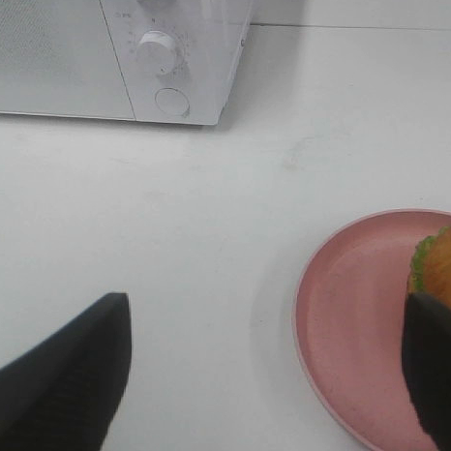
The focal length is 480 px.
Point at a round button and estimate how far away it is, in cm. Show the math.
Location: (172, 102)
Edges: (156, 102), (188, 102)
Size in the image = 188 − 156 = 32 px
Real size ≈ 3.5 cm
Depth = focal length × real size / size in the image = 480 × 3.5 / 32 = 52.5 cm
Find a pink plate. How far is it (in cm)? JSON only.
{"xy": [348, 311], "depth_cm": 37.8}
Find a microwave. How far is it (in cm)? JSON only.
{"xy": [127, 53], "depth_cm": 47.4}
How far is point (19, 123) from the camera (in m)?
0.562
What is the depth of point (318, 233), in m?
0.442
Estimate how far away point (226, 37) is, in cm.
53.9
